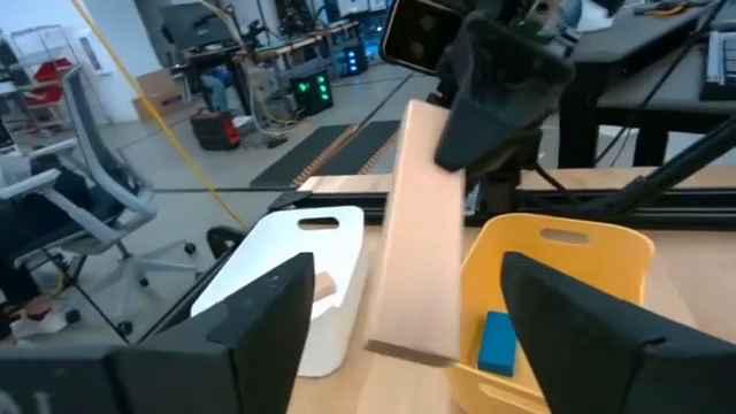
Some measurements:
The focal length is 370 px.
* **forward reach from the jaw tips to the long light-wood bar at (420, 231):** 4.1 centimeters
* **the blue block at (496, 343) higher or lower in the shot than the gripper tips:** lower
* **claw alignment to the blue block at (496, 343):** right by 10.1 centimeters, down by 17.0 centimeters
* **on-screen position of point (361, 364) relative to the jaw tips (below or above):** below
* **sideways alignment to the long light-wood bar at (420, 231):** right by 0.9 centimeters
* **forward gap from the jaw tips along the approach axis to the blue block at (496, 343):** 17.6 centimeters
